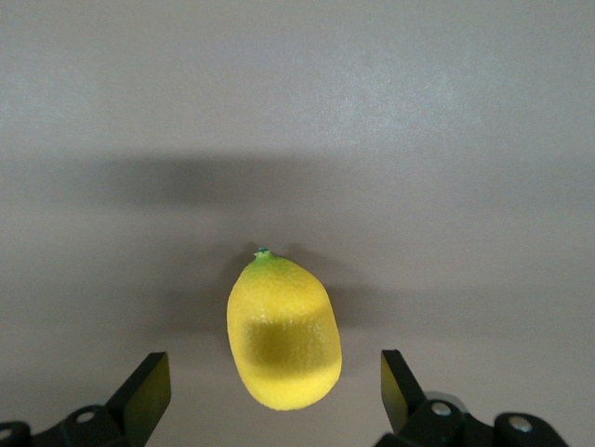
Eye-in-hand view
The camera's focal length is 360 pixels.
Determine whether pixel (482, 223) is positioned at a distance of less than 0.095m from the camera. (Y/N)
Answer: N.
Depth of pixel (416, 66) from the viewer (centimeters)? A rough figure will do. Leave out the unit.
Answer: 19
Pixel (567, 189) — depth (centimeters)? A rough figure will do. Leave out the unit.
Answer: 21
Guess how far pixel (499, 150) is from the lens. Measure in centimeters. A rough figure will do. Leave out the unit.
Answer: 20
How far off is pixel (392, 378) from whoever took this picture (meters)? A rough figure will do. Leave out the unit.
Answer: 0.13
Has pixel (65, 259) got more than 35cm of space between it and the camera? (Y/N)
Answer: N.
